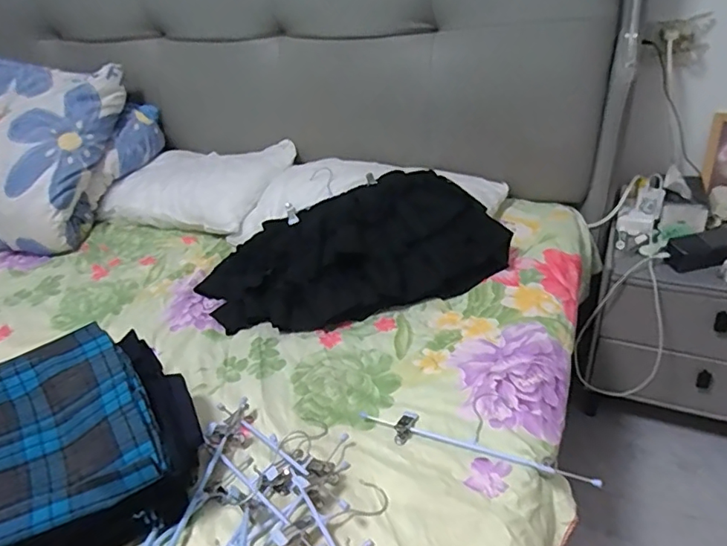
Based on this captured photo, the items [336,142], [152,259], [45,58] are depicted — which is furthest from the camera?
[45,58]

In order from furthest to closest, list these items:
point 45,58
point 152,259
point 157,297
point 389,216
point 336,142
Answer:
point 45,58, point 336,142, point 152,259, point 157,297, point 389,216

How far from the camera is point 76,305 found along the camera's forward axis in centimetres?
101.8

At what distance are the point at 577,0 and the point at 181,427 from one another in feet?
3.155

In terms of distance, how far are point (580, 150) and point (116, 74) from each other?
3.467 feet

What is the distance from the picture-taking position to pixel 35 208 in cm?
113.6

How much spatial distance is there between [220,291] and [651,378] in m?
0.841

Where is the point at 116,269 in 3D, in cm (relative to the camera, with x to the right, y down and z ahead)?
(-51.8, -0.7, 112.3)

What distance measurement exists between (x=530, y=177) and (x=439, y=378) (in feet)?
1.902

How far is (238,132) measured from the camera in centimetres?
135.4

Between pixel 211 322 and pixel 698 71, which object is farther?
pixel 698 71

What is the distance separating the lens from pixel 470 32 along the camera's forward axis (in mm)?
1039

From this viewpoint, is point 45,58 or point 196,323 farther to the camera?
point 45,58

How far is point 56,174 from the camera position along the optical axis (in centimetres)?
114.7

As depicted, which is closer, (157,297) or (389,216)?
(389,216)

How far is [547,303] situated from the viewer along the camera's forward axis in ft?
2.913

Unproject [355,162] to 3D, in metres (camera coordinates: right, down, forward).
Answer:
(-0.017, -0.243, 1.182)

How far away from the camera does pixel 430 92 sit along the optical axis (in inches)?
44.43

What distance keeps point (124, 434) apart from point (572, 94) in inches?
38.59

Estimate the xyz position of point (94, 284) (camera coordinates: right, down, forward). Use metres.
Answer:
(-0.541, 0.023, 1.076)

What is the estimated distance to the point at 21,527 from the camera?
1.756 feet

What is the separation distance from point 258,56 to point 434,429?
0.939m

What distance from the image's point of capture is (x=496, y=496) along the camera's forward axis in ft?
2.025
